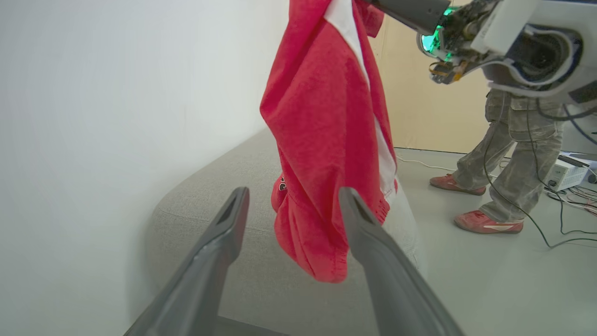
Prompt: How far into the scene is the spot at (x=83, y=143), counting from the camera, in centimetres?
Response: 35.6 cm

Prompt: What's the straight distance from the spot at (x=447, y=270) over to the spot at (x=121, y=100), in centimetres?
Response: 98.4 cm

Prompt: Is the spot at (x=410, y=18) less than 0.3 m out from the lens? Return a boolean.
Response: true

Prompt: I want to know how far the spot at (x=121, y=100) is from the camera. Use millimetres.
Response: 407 mm

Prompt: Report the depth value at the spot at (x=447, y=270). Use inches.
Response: 28.5 in

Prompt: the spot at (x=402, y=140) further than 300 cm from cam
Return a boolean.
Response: false

